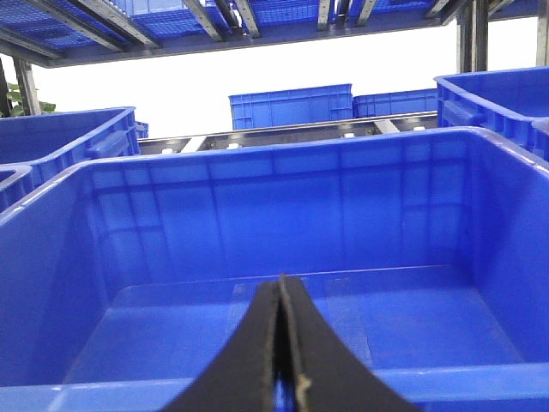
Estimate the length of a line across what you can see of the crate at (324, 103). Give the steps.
Actual span ~ 42.2 cm
Edges: (231, 113), (352, 101)
Apparent span = sqrt((352 - 231)**2 + (113 - 101)**2) = 122 px
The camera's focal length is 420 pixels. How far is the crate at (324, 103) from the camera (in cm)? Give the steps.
Depth = focal length * actual span / apparent span = 420 * 42.2 / 122 = 145.3 cm
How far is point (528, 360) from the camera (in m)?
0.345
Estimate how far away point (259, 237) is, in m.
0.480
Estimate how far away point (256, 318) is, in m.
0.091
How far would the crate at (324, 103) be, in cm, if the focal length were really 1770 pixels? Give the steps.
Depth = focal length * actual span / apparent span = 1770 * 42.2 / 122 = 612.2 cm
